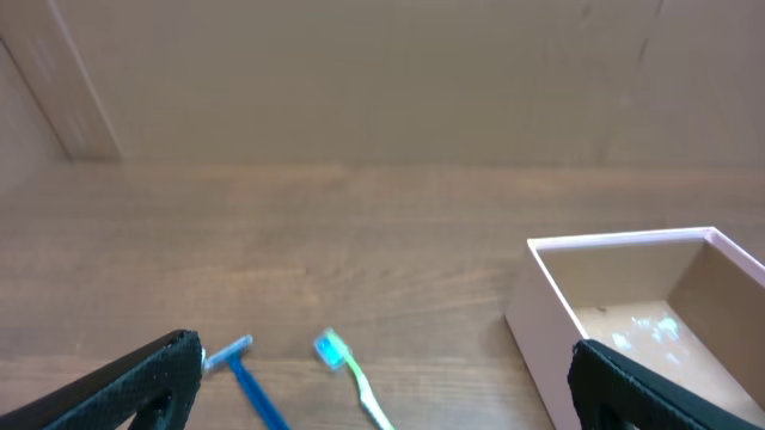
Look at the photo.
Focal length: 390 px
Would the gripper have to move left or right to meet the toothbrush at <332, 350>? -> left
What's the along-axis gap between the gripper tips and the toothbrush at <332, 350>? Round it. Say it as you would aloud. -> eight inches
